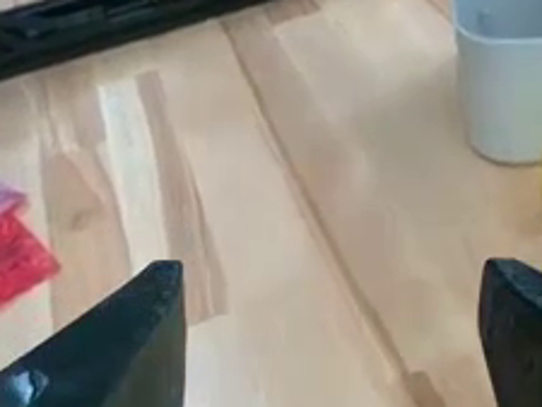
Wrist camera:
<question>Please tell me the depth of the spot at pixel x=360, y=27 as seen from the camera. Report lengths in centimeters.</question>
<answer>53.8 centimeters</answer>
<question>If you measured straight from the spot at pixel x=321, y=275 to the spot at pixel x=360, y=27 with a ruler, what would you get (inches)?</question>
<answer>8.9 inches</answer>
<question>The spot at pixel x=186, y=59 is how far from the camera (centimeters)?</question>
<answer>54.9 centimeters</answer>
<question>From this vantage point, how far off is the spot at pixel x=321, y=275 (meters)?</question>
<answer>0.379 meters</answer>
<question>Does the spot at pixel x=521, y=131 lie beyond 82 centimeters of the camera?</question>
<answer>nope</answer>
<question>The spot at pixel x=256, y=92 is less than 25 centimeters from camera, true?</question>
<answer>nope</answer>
